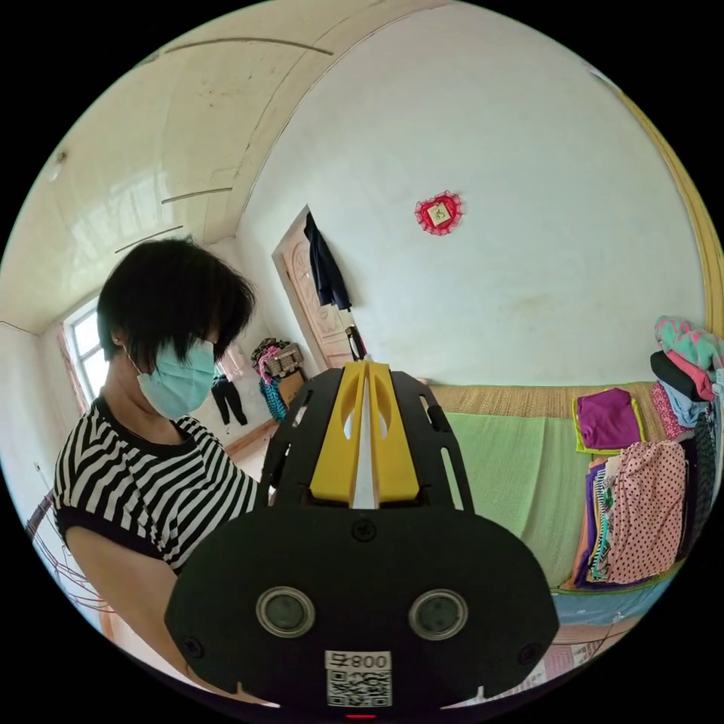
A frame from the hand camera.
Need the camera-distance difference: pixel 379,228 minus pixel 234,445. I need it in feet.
Close to -5.1ft.
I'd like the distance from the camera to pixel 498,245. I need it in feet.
It's roughly 3.8ft from the lens.
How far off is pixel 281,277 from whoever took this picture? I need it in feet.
It's 11.0ft away.
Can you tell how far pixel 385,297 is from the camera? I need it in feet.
It's 6.7ft away.
